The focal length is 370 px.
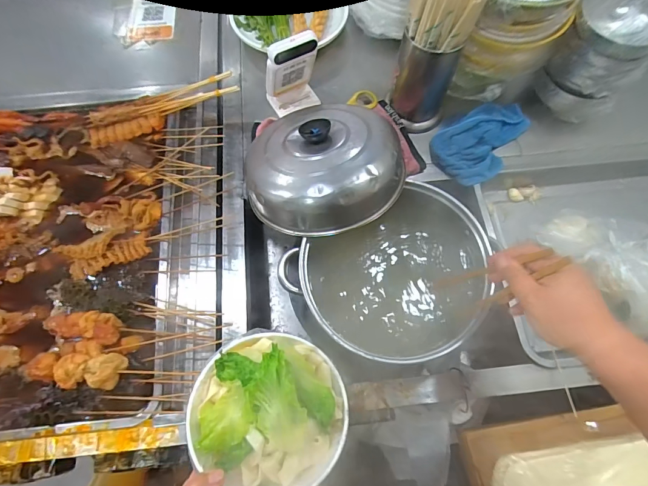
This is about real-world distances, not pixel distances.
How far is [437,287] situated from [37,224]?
67.8 centimetres

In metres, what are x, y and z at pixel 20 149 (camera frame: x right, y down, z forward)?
(-0.561, -0.172, 0.680)

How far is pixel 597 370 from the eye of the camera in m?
0.34

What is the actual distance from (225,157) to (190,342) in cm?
33.3

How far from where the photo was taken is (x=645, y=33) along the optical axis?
58.6 cm

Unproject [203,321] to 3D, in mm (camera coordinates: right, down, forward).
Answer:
(-185, 121, 566)

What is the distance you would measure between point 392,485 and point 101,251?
1008 millimetres

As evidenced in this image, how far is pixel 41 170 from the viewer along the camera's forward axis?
0.68m

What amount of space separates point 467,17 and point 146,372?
2.229 ft

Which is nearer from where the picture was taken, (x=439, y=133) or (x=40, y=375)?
(x=40, y=375)

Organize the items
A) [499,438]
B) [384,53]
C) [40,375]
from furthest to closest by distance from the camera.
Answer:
[384,53]
[499,438]
[40,375]

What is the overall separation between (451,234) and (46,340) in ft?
2.09

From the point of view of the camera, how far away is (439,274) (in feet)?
1.88

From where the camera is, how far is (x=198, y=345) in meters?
0.56

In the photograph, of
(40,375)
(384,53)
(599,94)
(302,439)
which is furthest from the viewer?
(384,53)

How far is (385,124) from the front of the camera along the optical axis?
553 millimetres

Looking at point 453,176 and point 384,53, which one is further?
point 384,53

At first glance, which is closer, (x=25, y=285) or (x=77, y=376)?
(x=77, y=376)

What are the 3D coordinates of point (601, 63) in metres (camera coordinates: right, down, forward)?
(0.439, -0.284, 0.583)

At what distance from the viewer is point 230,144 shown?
69.0 cm

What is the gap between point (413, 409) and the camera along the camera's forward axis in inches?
23.25

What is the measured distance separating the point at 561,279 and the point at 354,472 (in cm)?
101.0

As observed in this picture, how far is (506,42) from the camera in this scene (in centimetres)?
57.9
